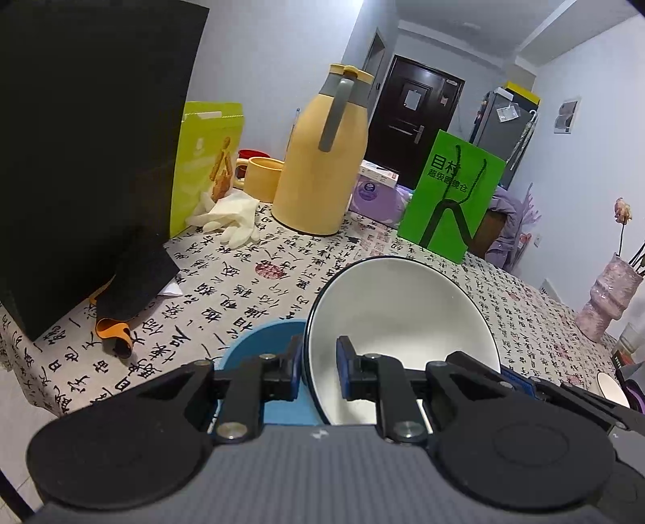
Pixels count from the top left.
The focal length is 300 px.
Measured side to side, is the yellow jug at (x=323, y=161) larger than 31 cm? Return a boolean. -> false
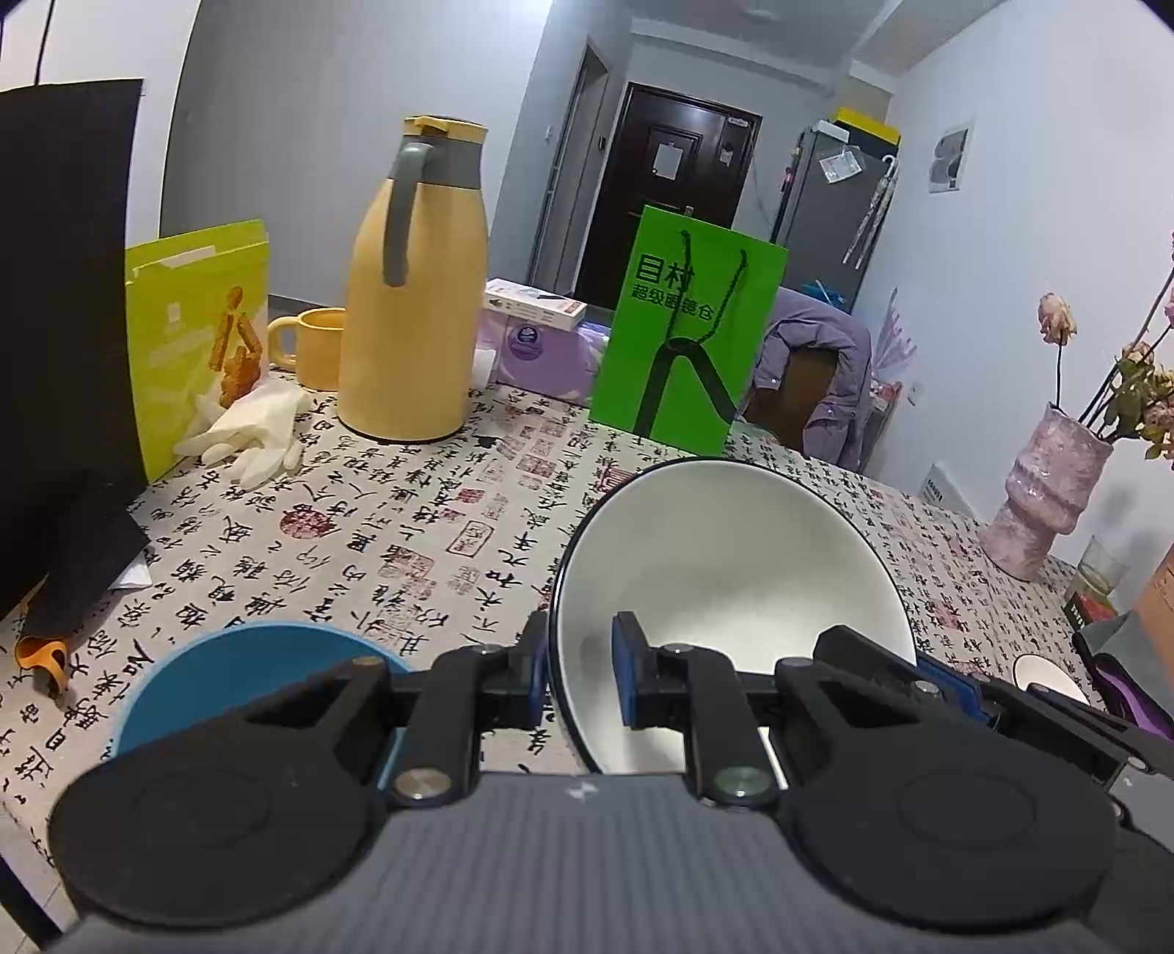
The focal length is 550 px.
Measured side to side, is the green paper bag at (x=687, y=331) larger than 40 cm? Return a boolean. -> false
